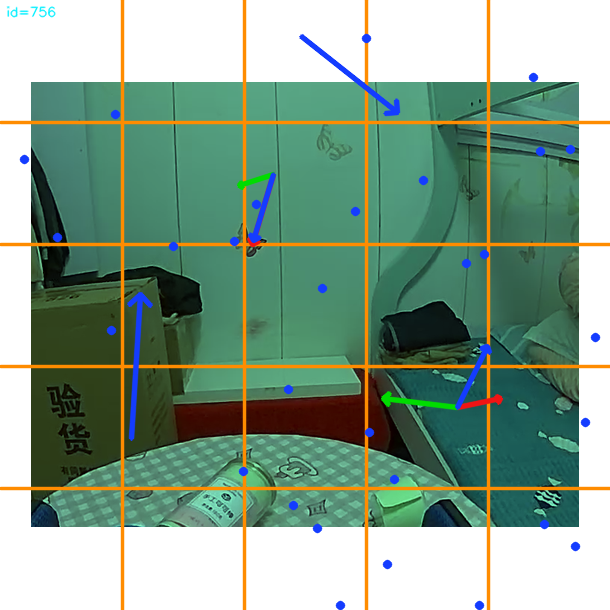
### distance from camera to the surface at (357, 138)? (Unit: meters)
I'd estimate 1.75 metres.

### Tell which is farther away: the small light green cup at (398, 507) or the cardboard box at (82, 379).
The cardboard box lies farther out.

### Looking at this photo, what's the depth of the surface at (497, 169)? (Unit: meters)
Roughly 1.80 metres from the viewpoint.

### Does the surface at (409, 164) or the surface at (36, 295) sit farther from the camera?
I'd go with the surface at (409, 164).

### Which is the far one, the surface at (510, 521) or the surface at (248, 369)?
The surface at (248, 369) is the farther one.

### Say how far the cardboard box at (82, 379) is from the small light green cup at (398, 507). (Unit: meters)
0.97 metres

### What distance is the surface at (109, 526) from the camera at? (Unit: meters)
Roughly 0.44 metres.

